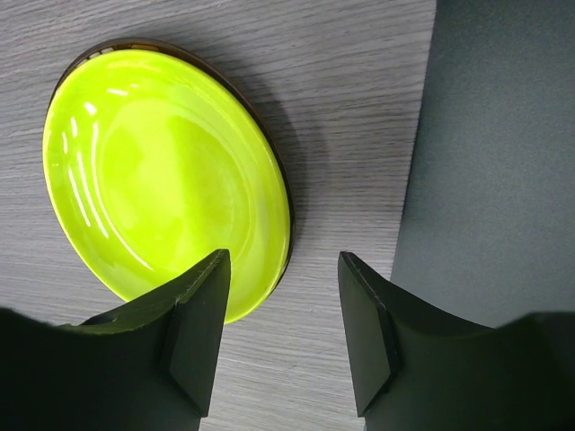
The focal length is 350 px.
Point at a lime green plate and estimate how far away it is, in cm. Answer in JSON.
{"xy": [153, 180], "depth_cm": 19.8}
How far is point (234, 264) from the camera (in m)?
0.194
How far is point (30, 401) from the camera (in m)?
0.041
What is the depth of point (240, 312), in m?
0.190
